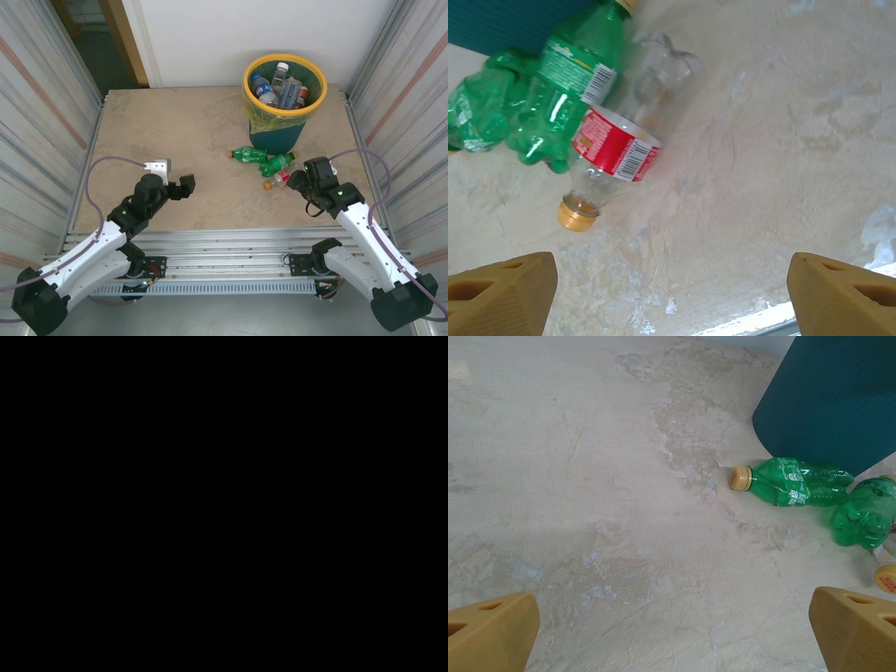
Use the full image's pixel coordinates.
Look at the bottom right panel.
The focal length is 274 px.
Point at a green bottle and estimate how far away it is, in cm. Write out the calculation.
Pixel: (794, 482)
Endpoints: (730, 479), (847, 485)
Size in the image = sqrt((847 - 730)^2 + (485 - 479)^2) = 117 px
Real size ≈ 15.6 cm
Distance = focal length * real size / size in the image = 274 * 15.6 / 117 = 36.5 cm
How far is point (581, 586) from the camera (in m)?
0.231
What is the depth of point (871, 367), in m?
0.283
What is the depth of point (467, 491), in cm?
24.7
